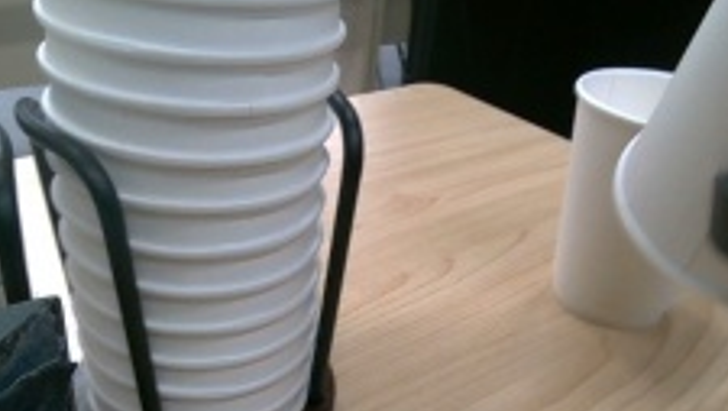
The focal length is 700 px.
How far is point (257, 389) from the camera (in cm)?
24.2
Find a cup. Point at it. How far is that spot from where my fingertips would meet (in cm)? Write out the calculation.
Where the fingertips would meet: at (412, 351), depth ~ 11.2 cm
Cup: at (613, 289), depth ~ 34.7 cm
Forward = object depth - fingertip depth = 34.7 - 11.2 = 23.5 cm
Right of the fingertips ~ 12.2 cm
Down from the fingertips ~ -1.6 cm
Straight-line distance = sqrt(forward**2 + right**2 + down**2) = sqrt(23.5**2 + 12.2**2 + (-1.6)**2) = 26.5 cm
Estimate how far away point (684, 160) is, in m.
0.190
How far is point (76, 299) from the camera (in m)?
0.236
